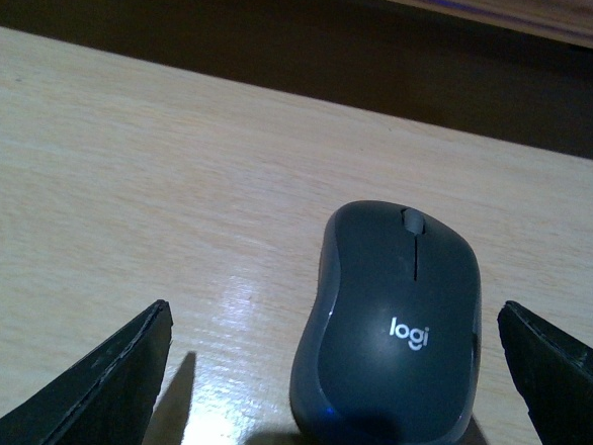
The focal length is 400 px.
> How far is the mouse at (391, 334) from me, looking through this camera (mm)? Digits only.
107
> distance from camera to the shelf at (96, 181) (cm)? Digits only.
16.2
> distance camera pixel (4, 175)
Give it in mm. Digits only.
157
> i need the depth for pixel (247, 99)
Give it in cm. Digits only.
20.2
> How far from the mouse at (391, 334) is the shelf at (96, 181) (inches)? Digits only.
5.0
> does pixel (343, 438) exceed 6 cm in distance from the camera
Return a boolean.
true
